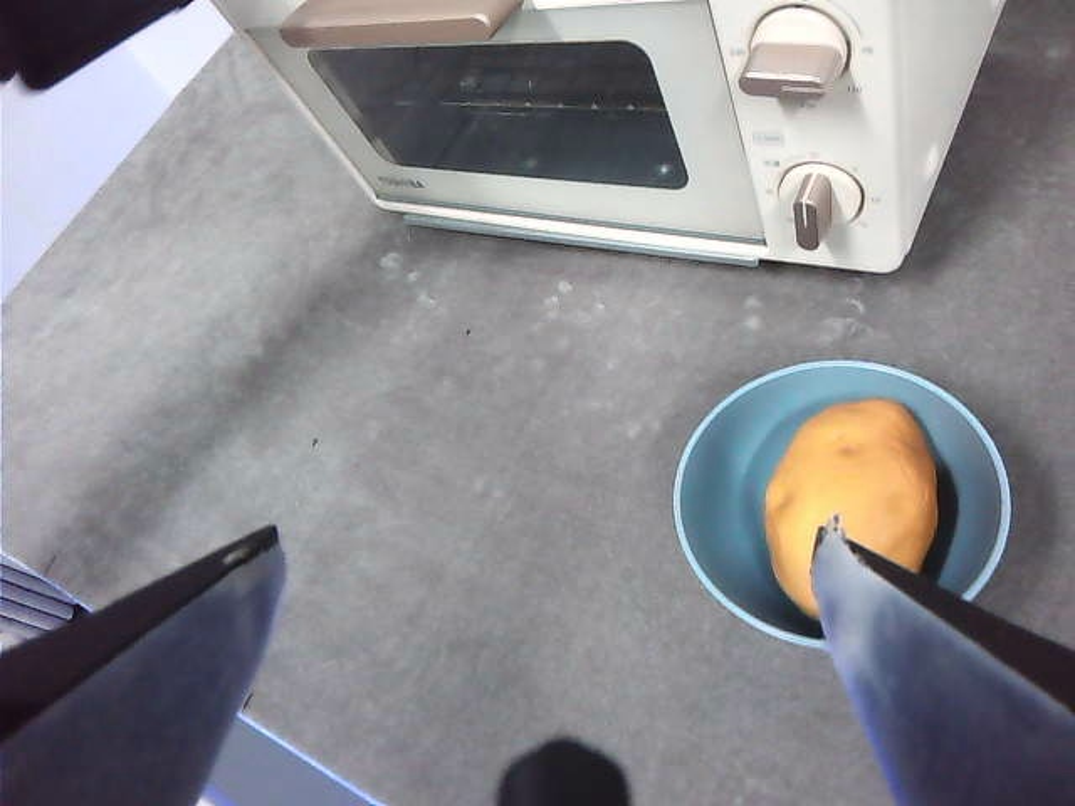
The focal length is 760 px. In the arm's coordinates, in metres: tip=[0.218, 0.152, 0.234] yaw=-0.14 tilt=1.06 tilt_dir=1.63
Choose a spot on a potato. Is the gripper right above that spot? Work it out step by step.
Potato: pixel (852, 481)
Spot straight below the gripper: (733, 790)
Offset right in the image ≈ 0.067 m
Offset up in the image ≈ 0.090 m
Image right, in the arm's axes = (cos(yaw), sin(yaw)) = (cos(-0.14), sin(-0.14)) = (0.990, -0.140)
Image up, in the arm's axes = (-sin(yaw), cos(yaw)) = (0.140, 0.990)
Move = offset right * image right + offset up * image up = 0.067 * (0.990, -0.140) + 0.090 * (0.140, 0.990) = (0.079, 0.080) m
Target = tip + move = (0.218, 0.152) + (0.079, 0.080) = (0.297, 0.232) m
Length of the move = sqrt(0.079^2 + 0.080^2) = 0.112 m
Lined up (within 0.02 m)? 0.112 >= 0.02, so no
